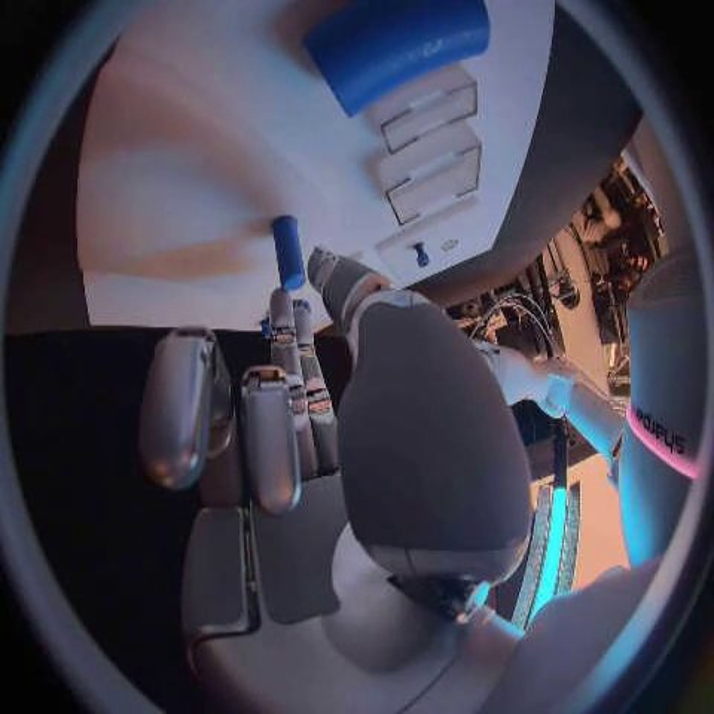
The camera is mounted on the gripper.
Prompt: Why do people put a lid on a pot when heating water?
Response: To make it boil faster

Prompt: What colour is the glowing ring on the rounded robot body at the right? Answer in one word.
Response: Pink

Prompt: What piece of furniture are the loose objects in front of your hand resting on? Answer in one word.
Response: Table

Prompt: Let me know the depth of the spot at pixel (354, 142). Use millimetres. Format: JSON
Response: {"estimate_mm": 90}

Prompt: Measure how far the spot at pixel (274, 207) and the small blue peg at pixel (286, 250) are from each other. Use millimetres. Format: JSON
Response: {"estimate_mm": 30}

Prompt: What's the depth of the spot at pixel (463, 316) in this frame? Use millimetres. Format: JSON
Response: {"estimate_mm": 1564}

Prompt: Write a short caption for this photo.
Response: Robot hand reaching toward a small cylinder

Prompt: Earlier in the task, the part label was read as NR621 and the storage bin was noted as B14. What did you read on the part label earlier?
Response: The part label read NR621.

